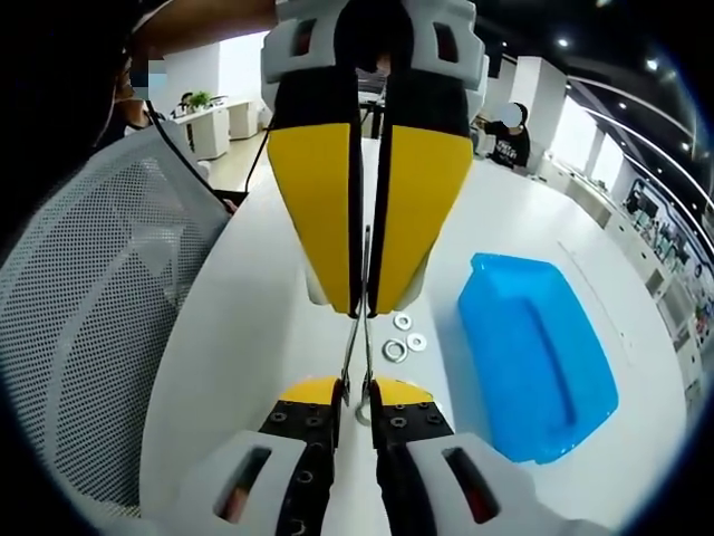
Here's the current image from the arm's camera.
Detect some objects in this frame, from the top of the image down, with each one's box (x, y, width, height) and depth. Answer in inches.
1. white cabinet: [226, 102, 32, 38], 108.5 in
2. white cabinet: [176, 108, 54, 52], 85.6 in
3. metal washer: [393, 313, 20, 19], 7.4 in
4. metal washer: [406, 333, 21, 19], 6.9 in
5. metal washer: [383, 338, 25, 26], 6.7 in
6. metal washer: [355, 399, 15, 28], 5.1 in

